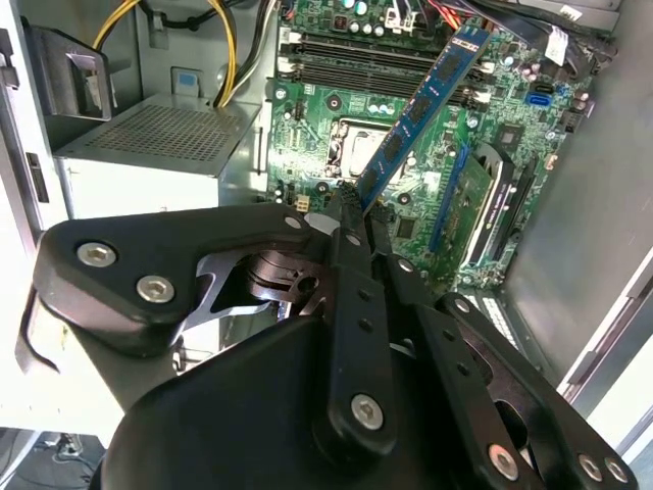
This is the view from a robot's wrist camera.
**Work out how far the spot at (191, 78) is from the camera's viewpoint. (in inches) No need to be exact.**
13

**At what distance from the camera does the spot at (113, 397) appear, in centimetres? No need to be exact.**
6

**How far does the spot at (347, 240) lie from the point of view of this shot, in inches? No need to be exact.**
5

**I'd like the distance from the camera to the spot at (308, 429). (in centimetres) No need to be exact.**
7

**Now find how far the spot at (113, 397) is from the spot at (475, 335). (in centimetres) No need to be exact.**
9

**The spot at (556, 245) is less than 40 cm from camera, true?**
yes

